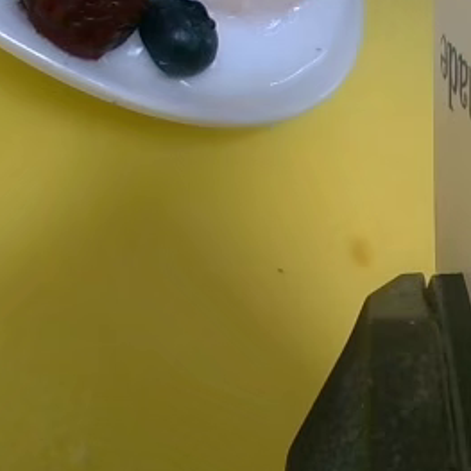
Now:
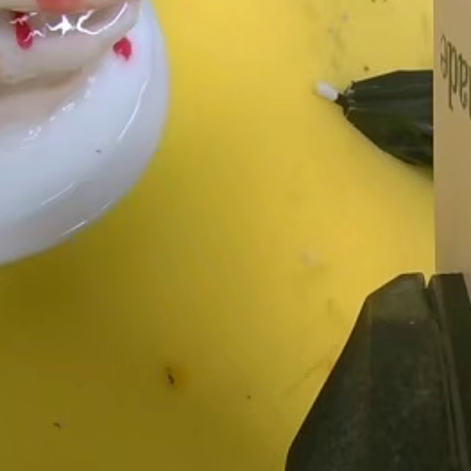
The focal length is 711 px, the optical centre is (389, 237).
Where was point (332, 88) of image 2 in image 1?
out of view
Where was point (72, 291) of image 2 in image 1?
[288, 167]
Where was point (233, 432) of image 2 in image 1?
hidden
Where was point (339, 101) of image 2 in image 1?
out of view
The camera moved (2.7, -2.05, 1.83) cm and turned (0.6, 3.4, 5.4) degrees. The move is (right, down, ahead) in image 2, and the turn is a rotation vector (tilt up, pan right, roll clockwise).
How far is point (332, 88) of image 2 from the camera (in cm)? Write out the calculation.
Same point in image 1: out of view, so can't triangulate
Estimated depth: about 23.0 cm
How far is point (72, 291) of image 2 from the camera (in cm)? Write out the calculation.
Same point in image 1: (288, 167)
Lens distortion: small
Corrected for the turn = (288, 167) rotated by (-0.6, -3.4, -5.4) degrees = (239, 186)
Parallax in x = 239 - 72 = 167 px
Pixels from centre = 239 - 389 = -150 px
Depth = (focal length * move right - pixels from centre * move ahead) / parallax = (711 * 2.7 - (-150) * 1.83) / 167 = (1919.7 - (-274.5)) / 167 = 2194.2 / 167 = 13.1 cm
